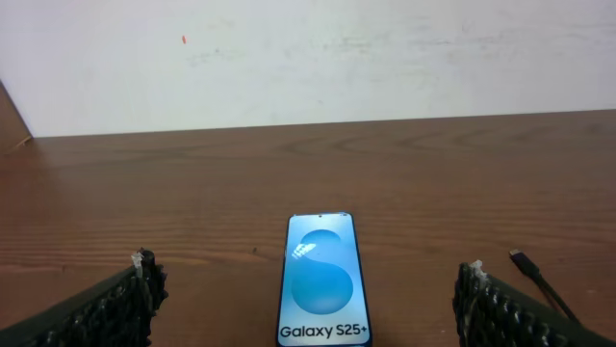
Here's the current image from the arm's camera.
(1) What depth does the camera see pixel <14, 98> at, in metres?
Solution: It's about 0.586 m away.
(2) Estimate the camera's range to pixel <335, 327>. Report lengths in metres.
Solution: I'd estimate 0.246 m.
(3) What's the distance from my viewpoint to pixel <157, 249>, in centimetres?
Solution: I'd say 34.3 cm.
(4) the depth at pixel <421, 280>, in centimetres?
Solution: Roughly 29.1 cm.
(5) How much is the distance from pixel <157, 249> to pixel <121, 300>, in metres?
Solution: 0.293 m or so.
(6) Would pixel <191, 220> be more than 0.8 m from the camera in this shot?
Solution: No
